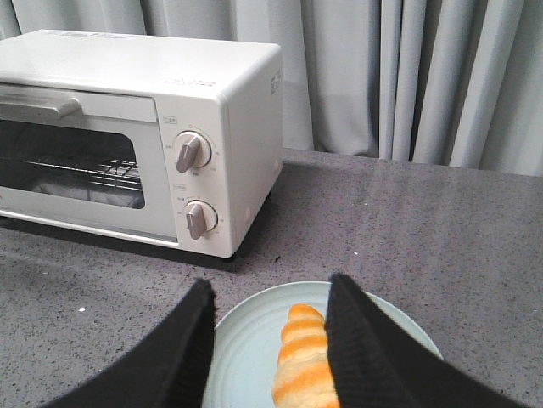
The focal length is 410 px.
Does aligning the hand with the plate @ 248,337 involve moving right? No.
Do we move right or left to line up with the glossy golden-orange croissant-shaped bread roll @ 304,380? Right.
Along the gripper's axis, how far is the glossy golden-orange croissant-shaped bread roll @ 304,380 ahead of the jaws, in mm? About 138 millimetres.
how far do I still have to push forward to be even with the plate @ 248,337
Give it in mm. About 212 millimetres.
As viewed from the wrist camera, by how much is the plate @ 248,337 above or below the gripper's line, in mm? 184 millimetres down.
